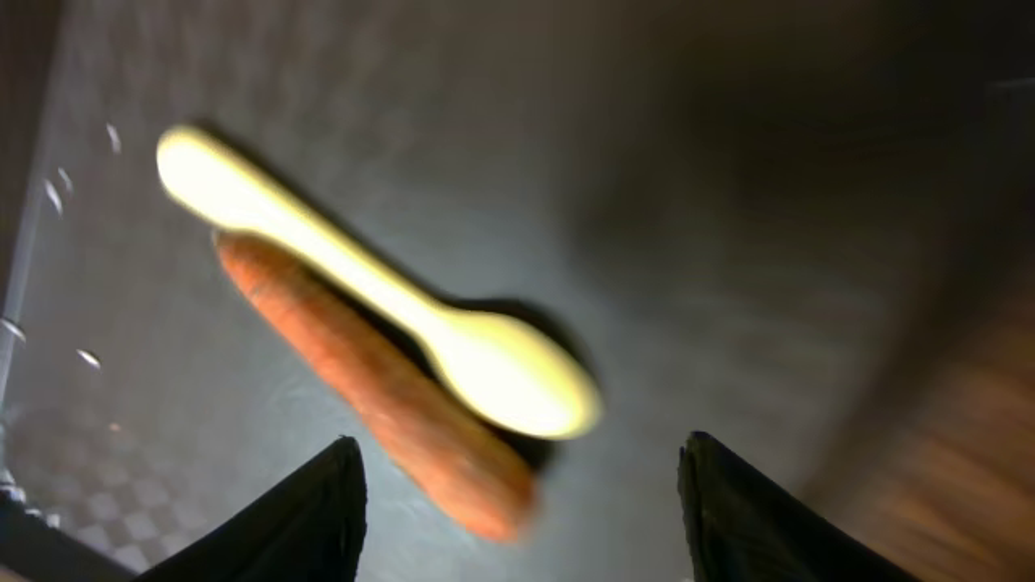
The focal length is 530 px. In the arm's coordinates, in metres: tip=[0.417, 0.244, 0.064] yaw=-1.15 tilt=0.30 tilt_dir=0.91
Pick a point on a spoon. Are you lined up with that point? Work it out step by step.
Spoon: pixel (508, 371)
Where the gripper would land: (546, 365)
Offset right in the picture ≈ -0.012 m
Offset up in the picture ≈ -0.001 m
Picture right, in the arm's axes = (cos(yaw), sin(yaw)) = (cos(-1.15), sin(-1.15)) = (0.408, -0.913)
Picture up, in the arm's axes = (-sin(yaw), cos(yaw)) = (0.913, 0.408)
Move = offset right × picture right + offset up × picture up = -0.012 × (0.408, -0.913) + (-0.001) × (0.913, 0.408) = (-0.006, 0.011) m
New position = tip + move = (0.417, 0.244) + (-0.006, 0.011) = (0.411, 0.255) m
Distance to move = √((-0.006)² + 0.011²) = 0.013 m
Lined up (within 0.02 m)? 0.013 < 0.02, so yes
